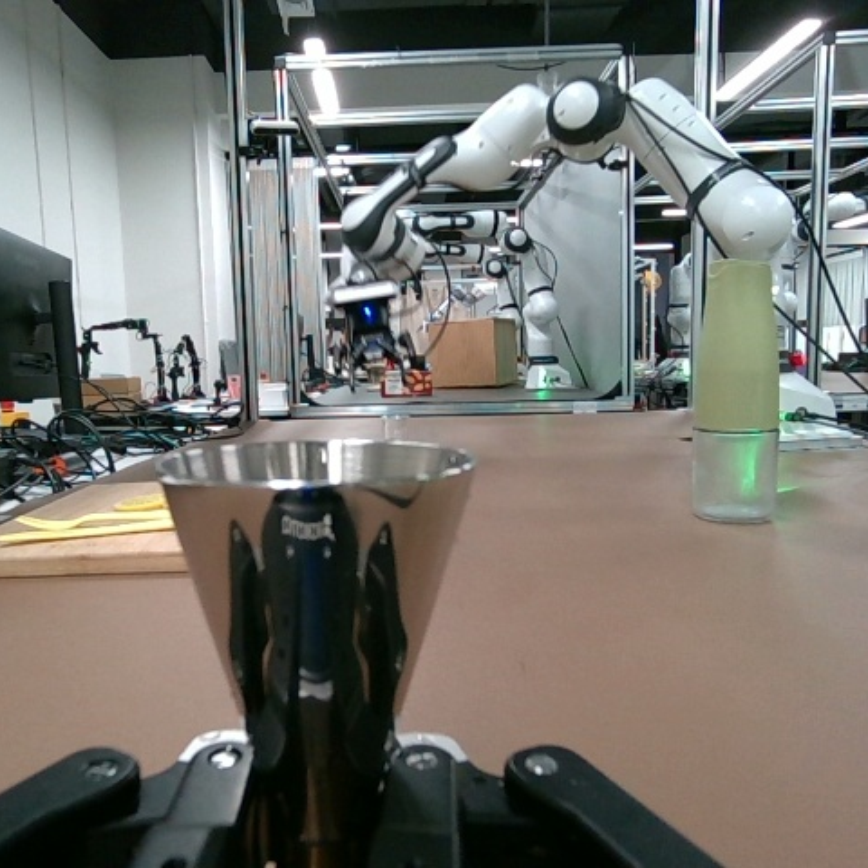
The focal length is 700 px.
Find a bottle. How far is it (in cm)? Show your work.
Location: (736, 357)
Edge pixels: (735, 261), (735, 521)
Span in the image = 521 - 261 = 260 px
Actual span ≈ 23.0 cm
Depth = focal length × actual span / span in the image = 700 × 23.0 / 260 = 61.9 cm
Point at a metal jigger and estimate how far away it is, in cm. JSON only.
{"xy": [315, 541], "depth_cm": 8.5}
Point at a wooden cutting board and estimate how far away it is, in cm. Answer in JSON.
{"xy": [134, 552], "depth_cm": 53.7}
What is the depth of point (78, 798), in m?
0.105
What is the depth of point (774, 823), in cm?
23.0
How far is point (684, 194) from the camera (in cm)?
104.9
